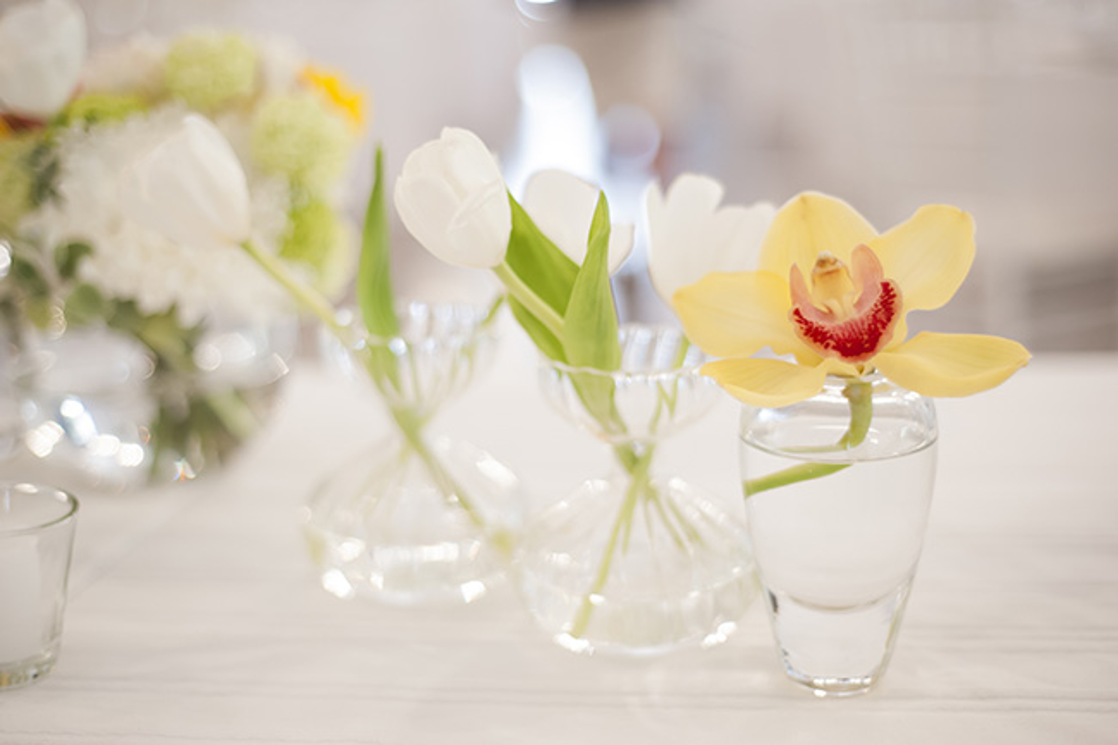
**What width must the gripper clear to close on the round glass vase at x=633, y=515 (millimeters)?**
It's about 73 millimeters across.

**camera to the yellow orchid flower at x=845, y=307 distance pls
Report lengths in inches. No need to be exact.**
About 21 inches.

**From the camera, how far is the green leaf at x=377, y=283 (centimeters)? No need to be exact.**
Approximately 62 centimeters.

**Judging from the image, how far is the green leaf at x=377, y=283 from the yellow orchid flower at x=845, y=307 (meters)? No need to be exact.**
About 0.19 meters apart.

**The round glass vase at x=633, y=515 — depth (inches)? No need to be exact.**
I'd estimate 24 inches.

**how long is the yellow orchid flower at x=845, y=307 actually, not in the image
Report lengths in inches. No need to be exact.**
I'd guess 4 inches.

